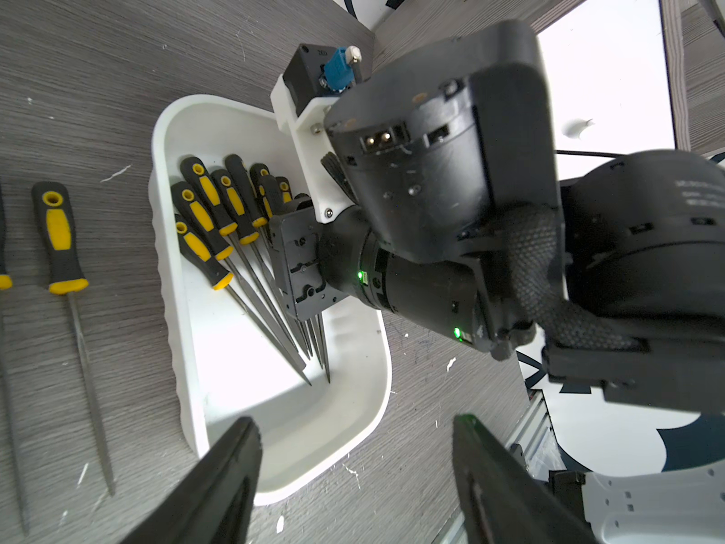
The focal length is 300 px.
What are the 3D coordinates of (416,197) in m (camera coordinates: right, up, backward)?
(0.018, 0.023, -0.101)

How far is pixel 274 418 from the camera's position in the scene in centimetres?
24.6

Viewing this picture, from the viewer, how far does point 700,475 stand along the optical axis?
1.036 feet

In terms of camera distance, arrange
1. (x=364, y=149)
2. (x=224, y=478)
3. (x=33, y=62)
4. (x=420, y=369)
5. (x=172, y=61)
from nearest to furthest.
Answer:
(x=224, y=478), (x=364, y=149), (x=33, y=62), (x=172, y=61), (x=420, y=369)

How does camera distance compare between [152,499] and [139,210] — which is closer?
[152,499]

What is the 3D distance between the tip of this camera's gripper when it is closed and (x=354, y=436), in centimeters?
14.6

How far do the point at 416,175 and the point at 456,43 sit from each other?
4.0cm

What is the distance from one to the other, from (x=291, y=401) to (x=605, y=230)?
0.795 feet

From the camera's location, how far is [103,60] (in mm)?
212

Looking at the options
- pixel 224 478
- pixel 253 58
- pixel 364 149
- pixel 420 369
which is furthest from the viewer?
pixel 420 369

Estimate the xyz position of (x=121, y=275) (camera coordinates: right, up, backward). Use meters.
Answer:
(-0.160, -0.002, -0.196)

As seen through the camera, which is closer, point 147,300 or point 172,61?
point 147,300

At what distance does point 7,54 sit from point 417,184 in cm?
26.7

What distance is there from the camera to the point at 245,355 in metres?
0.241

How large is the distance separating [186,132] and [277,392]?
0.657 feet

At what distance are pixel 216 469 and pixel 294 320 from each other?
20.7cm

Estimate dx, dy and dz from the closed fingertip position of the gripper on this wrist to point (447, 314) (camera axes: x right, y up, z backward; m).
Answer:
(0.041, 0.030, -0.041)

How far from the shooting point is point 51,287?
163 millimetres

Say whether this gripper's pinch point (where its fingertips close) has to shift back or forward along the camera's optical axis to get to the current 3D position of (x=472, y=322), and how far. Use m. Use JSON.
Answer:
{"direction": "forward", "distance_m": 0.032}

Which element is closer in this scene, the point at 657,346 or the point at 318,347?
the point at 657,346

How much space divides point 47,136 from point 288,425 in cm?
25.0

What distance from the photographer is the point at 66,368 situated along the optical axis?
168 mm

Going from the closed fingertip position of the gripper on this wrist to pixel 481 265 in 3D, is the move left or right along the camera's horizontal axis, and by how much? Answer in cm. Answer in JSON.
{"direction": "right", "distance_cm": 4.8}

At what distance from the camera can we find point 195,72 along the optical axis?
0.878ft

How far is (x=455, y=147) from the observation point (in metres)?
0.091

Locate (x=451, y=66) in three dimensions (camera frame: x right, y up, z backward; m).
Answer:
(0.026, 0.056, -0.087)

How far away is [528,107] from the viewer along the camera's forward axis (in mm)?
84
